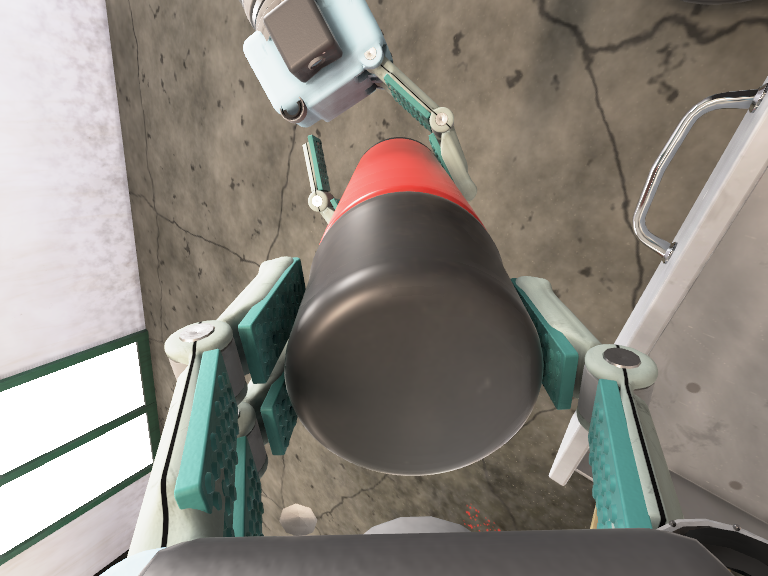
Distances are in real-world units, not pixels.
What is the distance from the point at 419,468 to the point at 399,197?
86 mm

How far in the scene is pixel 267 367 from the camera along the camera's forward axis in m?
0.103

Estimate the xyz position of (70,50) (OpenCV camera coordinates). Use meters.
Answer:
(-1.730, -1.311, 2.160)

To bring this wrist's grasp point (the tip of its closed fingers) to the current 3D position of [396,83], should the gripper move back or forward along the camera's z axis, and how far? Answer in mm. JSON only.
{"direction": "forward", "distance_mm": 111}

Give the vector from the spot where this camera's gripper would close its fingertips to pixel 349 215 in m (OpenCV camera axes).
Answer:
(-0.020, -0.038, 0.005)

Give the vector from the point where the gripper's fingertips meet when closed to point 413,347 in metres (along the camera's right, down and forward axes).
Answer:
(-0.001, 0.001, -0.039)

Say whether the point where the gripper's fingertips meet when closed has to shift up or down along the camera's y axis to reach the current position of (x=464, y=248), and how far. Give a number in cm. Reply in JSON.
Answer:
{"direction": "up", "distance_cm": 2.3}

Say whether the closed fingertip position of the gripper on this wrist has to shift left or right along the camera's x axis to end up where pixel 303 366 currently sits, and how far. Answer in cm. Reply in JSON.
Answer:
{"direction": "left", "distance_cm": 2.8}

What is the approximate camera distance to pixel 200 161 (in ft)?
6.904

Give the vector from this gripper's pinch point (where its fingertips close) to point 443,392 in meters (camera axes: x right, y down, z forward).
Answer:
(0.007, 0.013, -0.034)

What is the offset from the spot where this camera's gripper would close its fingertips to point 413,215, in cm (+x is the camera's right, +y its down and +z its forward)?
(0.1, -3.5, -1.3)

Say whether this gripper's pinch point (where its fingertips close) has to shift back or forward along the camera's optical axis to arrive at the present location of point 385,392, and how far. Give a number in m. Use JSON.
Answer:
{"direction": "back", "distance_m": 0.033}

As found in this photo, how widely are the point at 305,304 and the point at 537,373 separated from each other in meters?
0.061

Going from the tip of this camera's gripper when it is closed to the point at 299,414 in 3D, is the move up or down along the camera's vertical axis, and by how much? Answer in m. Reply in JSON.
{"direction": "down", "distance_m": 0.021}

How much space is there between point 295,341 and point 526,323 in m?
0.056

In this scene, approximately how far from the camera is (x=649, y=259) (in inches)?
41.03

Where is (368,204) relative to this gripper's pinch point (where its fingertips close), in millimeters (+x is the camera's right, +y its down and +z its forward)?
(-14, -42, 4)

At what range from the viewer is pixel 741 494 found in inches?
16.54

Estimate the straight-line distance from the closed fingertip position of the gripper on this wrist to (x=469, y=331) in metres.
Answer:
0.043

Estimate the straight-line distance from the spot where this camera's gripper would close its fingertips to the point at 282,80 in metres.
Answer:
0.202
